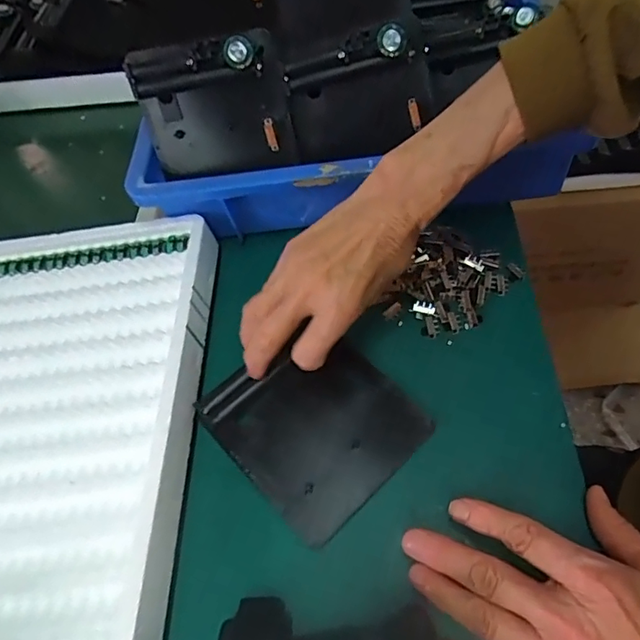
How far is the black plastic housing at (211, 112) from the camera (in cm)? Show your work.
Edge pixels: (134, 95), (283, 68)
Physical size ~ 11.6 cm
Apparent size = sqrt((283 - 134)**2 + (95 - 68)**2) = 151 px
Focal length ~ 510 px
Distance from the camera = focal length * physical size / apparent size = 510 * 11.6 / 151 = 39.2 cm
